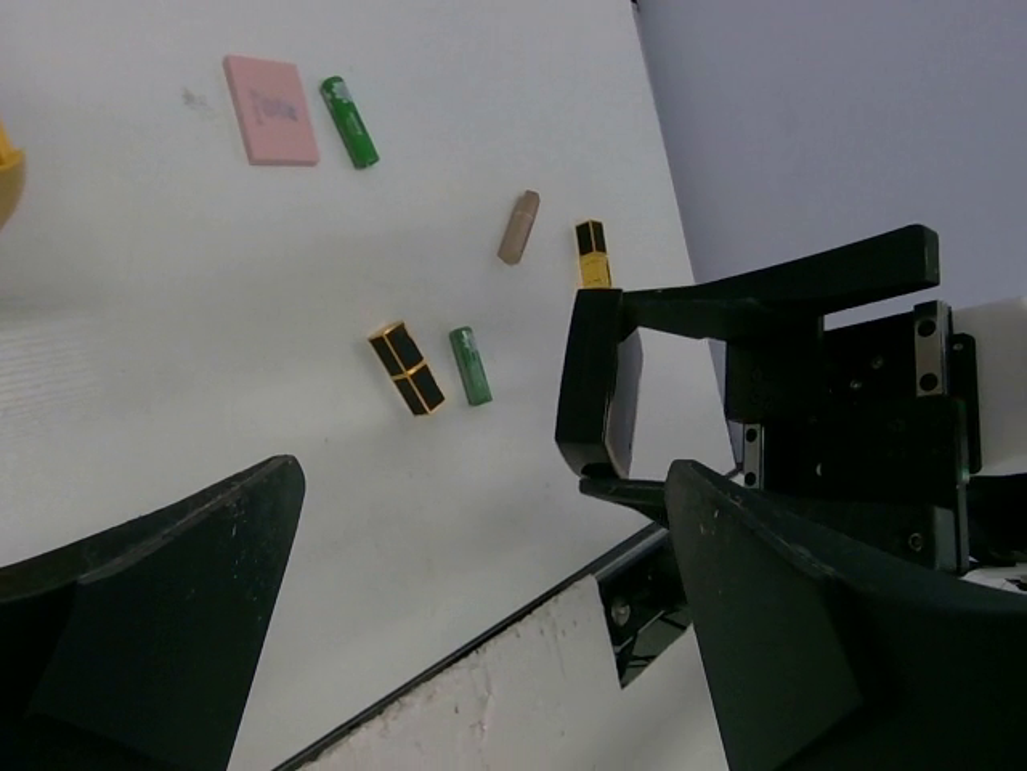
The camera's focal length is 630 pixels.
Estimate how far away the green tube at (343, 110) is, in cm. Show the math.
Real size ~ 6.8 cm
Endpoints: (329, 79), (368, 165)
Size in the image = sqrt((368 - 329)**2 + (165 - 79)**2) = 94 px
Distance from the camera = focal length * real size / size in the image = 630 * 6.8 / 94 = 45.6 cm
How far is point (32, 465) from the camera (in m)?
0.331
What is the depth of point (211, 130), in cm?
41.9
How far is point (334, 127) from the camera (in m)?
0.486
